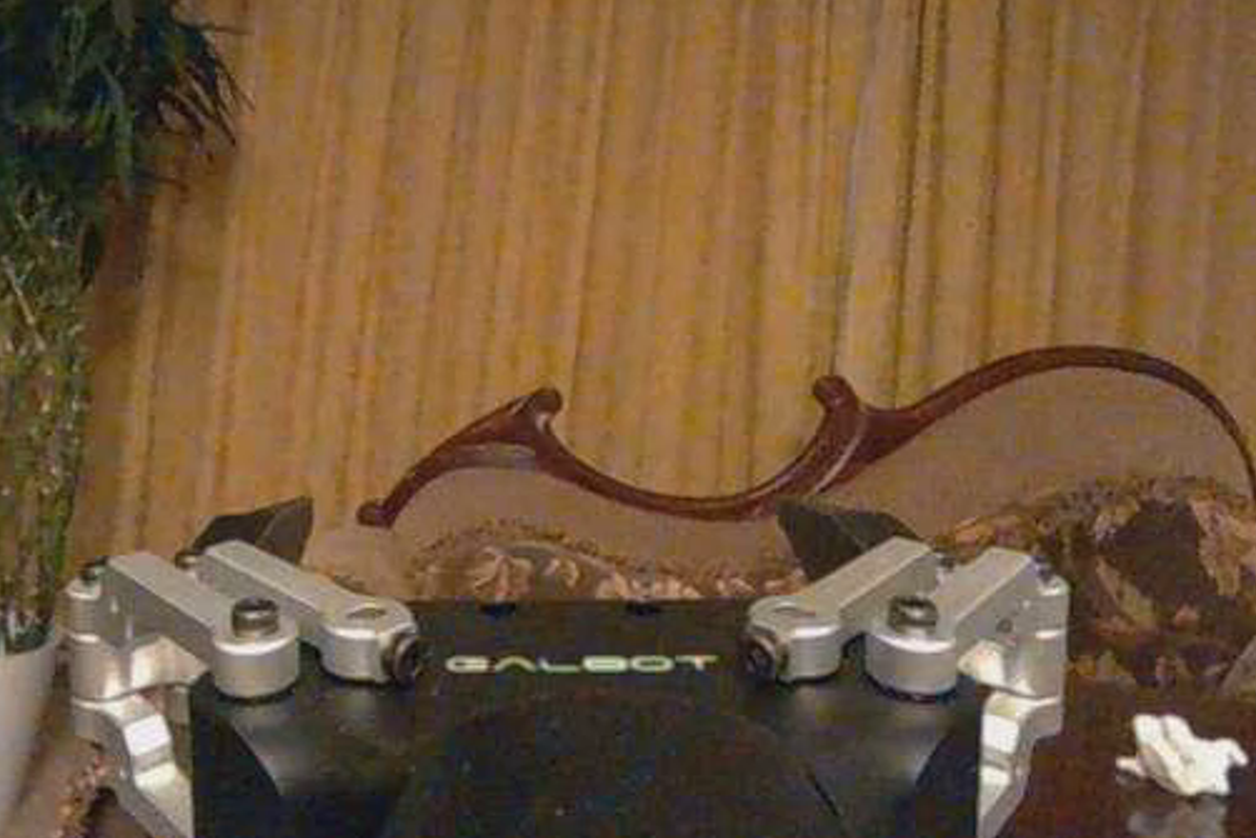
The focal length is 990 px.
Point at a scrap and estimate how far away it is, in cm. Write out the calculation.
Position in the image: (1184, 756)
Edges: (1168, 792), (1192, 734)
Apparent size = sqrt((1192 - 1168)^2 + (792 - 734)^2) = 63 px
Physical size ≈ 3.5 cm
Depth = focal length * physical size / apparent size = 990 * 3.5 / 63 = 55.0 cm
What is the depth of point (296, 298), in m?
2.46
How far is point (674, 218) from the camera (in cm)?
242.0
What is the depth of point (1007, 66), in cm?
240.1
